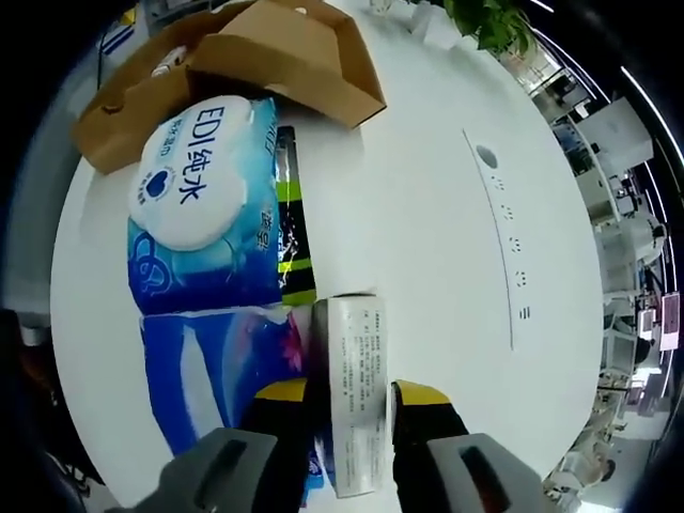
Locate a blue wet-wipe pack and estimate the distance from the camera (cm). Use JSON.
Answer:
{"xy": [203, 203], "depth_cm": 8.3}

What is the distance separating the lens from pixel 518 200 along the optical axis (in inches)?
9.69

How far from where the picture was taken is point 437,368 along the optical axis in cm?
17.4

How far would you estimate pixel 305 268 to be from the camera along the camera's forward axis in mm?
153

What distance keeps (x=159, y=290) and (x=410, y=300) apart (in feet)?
0.566

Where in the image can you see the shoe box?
(289, 47)

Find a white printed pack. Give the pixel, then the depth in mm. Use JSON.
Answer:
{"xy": [353, 385], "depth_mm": 88}

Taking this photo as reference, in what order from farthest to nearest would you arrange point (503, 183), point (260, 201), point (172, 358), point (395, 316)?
point (503, 183) > point (395, 316) > point (260, 201) > point (172, 358)

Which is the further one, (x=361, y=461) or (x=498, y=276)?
(x=498, y=276)

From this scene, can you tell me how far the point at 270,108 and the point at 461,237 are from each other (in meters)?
0.200

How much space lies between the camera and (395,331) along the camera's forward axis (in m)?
0.169

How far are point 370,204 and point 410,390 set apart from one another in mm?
143

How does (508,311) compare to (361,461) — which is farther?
(508,311)

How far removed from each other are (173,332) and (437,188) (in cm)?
23.9

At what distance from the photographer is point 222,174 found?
0.087 metres

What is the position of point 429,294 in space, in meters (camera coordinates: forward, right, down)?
(0.181, 0.065, 0.016)

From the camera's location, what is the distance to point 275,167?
0.510 ft

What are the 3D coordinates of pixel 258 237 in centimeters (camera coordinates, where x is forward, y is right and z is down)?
(10.9, -4.8, -2.0)

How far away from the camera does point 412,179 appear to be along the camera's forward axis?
0.642 feet

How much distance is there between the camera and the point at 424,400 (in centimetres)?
8.1

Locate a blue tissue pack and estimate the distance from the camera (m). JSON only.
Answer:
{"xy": [214, 363], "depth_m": 0.082}
